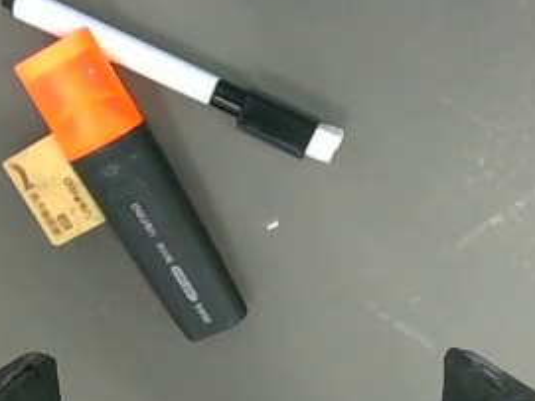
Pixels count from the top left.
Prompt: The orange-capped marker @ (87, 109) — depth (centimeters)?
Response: 22.8 centimeters

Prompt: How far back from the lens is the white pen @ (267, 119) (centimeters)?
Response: 23.3 centimeters

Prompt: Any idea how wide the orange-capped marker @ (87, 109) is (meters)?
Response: 0.025 meters

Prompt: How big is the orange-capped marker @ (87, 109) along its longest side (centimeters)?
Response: 10.3 centimeters

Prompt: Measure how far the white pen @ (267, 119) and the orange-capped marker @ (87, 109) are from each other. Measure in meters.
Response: 0.054 meters

